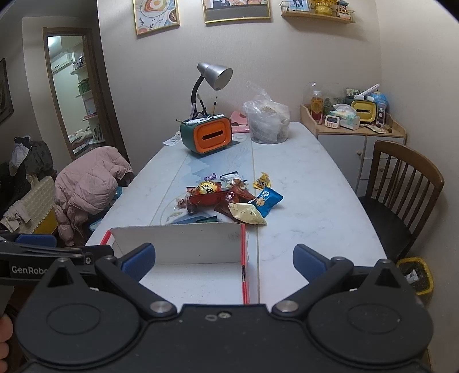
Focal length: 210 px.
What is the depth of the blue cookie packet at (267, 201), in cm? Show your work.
Physical span ≈ 4.8 cm
Edge pixels: (260, 193), (272, 206)
Span in pixels = √((272 - 260)² + (206 - 193)²) = 18 px
Distance from the camera = focal length × physical span / span in pixels = 210 × 4.8 / 18 = 56.0 cm
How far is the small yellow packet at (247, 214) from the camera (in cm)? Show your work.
Physical span ≈ 4.6 cm
Edge pixels: (246, 222), (249, 203)
Span in pixels = √((249 - 246)² + (222 - 203)²) = 19 px
Distance from the camera = focal length × physical span / span in pixels = 210 × 4.6 / 19 = 50.8 cm
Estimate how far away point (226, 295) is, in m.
0.368
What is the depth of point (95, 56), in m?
2.019
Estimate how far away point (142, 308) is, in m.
0.054
